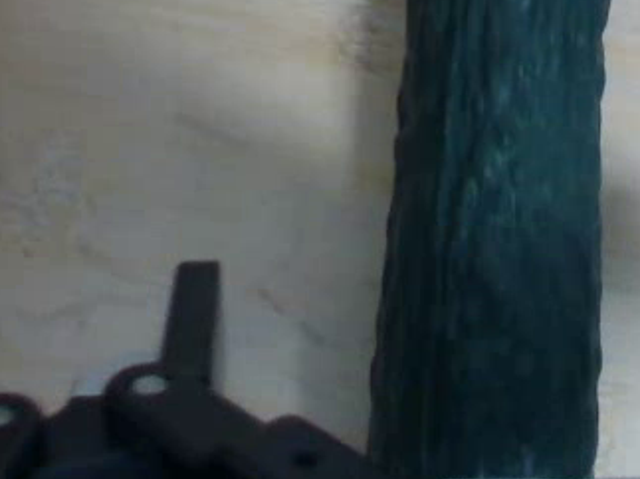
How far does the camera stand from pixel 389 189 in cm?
22.9

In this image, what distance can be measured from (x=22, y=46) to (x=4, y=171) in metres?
0.024

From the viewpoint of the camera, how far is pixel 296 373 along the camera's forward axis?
0.228 meters

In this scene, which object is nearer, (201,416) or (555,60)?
(201,416)

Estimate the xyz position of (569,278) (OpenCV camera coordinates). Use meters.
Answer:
(0.040, 0.006, 0.197)

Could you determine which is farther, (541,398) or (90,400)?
(541,398)

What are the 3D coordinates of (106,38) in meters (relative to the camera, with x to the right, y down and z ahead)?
(-0.040, -0.038, 0.223)

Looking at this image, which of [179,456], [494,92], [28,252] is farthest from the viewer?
[28,252]

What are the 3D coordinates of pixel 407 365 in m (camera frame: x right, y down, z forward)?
(0.015, 0.021, 0.203)

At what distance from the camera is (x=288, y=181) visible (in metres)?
0.227

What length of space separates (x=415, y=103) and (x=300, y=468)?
0.340ft

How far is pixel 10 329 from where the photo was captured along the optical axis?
8.77 inches

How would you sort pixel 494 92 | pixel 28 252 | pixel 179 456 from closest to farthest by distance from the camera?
pixel 179 456 → pixel 494 92 → pixel 28 252

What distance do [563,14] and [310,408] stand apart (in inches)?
3.42

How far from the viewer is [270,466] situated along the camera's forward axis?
0.384 ft

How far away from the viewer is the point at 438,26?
0.664ft

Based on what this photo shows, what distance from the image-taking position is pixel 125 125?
0.224m

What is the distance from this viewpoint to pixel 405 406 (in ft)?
0.665

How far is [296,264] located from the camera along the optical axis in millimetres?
228

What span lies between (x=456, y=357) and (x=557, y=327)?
0.017m

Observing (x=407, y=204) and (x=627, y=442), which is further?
(x=627, y=442)

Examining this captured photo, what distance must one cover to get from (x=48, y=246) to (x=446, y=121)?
7.9cm

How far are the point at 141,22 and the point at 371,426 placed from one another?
0.282ft
